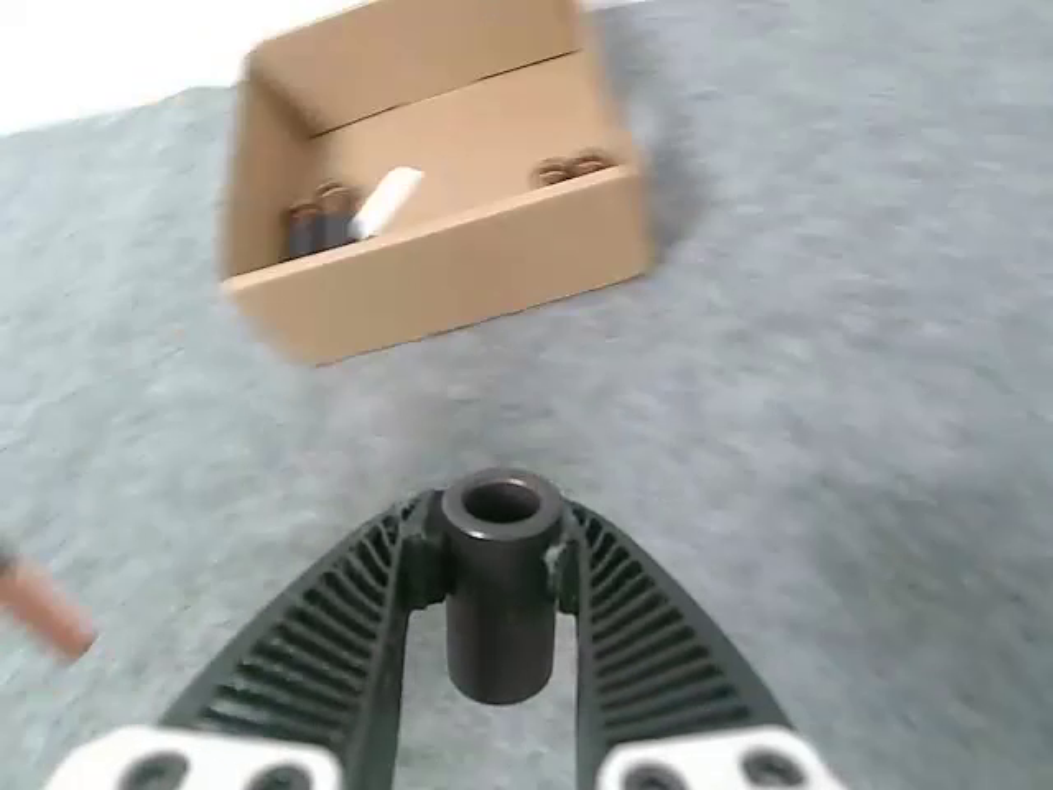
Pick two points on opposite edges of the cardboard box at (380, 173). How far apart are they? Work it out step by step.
Real size: about 21.2 cm
Endpoints: (225, 217), (612, 110)
Size in the image = sqrt((612 - 225)^2 + (217 - 110)^2) = 402 px
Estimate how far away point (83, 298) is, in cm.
46.1
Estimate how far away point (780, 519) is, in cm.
28.5
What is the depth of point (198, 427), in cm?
38.3
